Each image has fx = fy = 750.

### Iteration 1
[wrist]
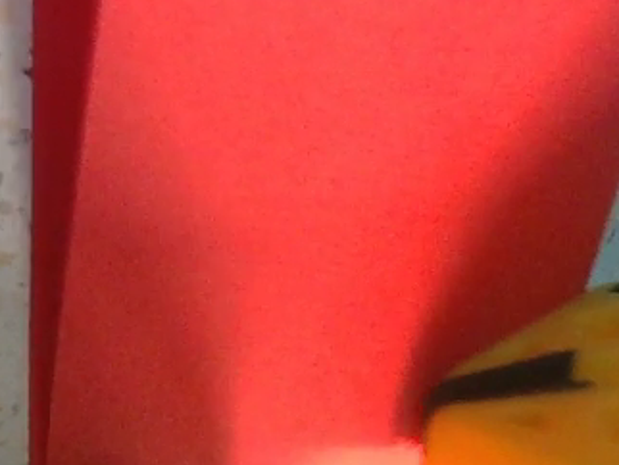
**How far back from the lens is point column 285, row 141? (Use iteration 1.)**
Roughly 3.4 inches

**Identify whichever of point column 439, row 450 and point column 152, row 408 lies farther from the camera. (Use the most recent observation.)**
Point column 439, row 450


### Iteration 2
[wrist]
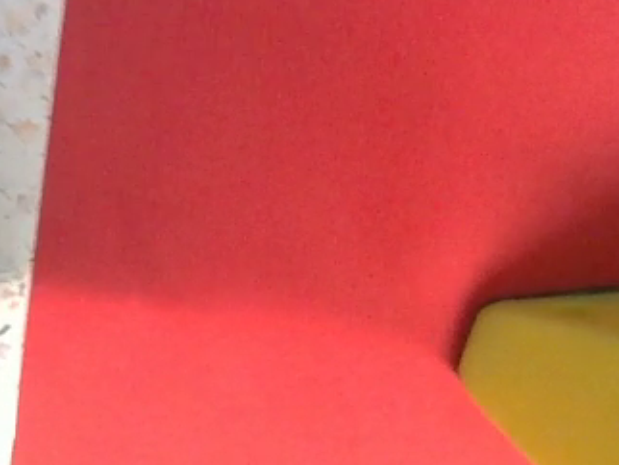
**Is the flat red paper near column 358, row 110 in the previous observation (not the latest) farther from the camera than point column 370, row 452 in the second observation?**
No


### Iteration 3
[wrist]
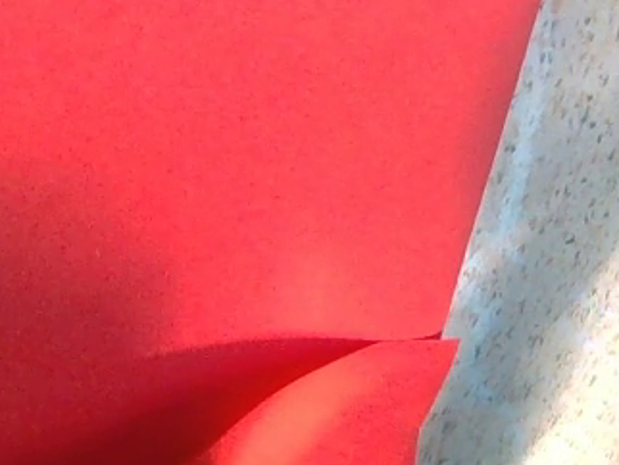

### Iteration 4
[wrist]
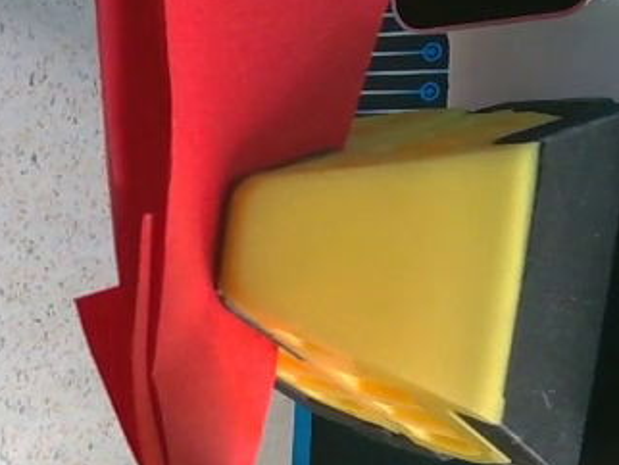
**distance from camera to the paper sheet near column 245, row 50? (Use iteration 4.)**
Roughly 3.4 inches

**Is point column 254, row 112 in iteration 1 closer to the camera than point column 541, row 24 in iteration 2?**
Yes

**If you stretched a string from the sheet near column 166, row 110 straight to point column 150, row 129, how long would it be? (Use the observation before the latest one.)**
Roughly 0.1 inches

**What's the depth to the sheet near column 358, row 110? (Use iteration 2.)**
Roughly 4.5 inches

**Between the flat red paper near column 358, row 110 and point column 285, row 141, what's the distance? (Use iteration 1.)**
Roughly 0.4 inches

